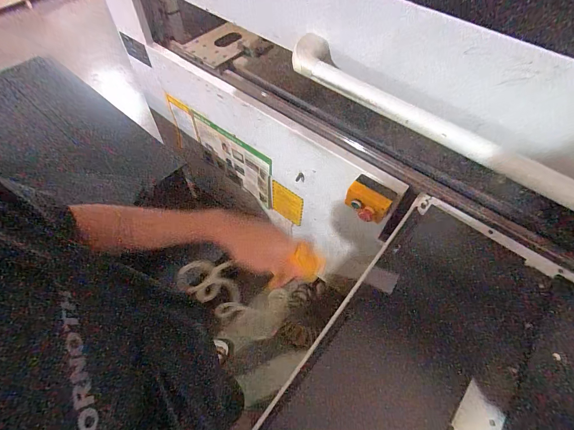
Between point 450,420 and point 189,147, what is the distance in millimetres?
1273

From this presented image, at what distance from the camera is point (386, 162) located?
83.5cm

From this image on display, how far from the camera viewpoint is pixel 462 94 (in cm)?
48.7

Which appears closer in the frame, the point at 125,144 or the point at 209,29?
the point at 209,29

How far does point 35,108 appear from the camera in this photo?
1.14m

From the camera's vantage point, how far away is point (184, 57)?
1.02 meters

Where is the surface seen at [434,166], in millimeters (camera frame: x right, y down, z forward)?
(378, -124, 788)

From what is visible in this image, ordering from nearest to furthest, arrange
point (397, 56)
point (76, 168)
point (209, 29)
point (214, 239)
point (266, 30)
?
point (214, 239)
point (397, 56)
point (266, 30)
point (209, 29)
point (76, 168)

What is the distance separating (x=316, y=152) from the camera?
2.858ft

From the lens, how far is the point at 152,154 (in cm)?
124.8

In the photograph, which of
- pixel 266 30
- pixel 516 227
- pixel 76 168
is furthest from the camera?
pixel 76 168

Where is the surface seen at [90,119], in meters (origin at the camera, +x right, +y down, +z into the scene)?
(-0.766, -0.373, 1.201)

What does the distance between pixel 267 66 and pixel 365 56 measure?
488 millimetres

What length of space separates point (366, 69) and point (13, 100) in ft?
4.15

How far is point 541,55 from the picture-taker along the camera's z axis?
1.260 ft

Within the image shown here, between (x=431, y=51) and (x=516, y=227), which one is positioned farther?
(x=516, y=227)

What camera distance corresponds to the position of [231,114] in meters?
0.99

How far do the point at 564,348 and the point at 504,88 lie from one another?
478 mm

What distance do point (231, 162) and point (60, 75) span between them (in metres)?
0.74

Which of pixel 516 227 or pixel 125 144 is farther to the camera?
pixel 125 144

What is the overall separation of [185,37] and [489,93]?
3.474ft

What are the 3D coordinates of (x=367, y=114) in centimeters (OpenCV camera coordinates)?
(22.0, -27.5, 84.5)

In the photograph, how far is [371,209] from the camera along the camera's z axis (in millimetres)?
762
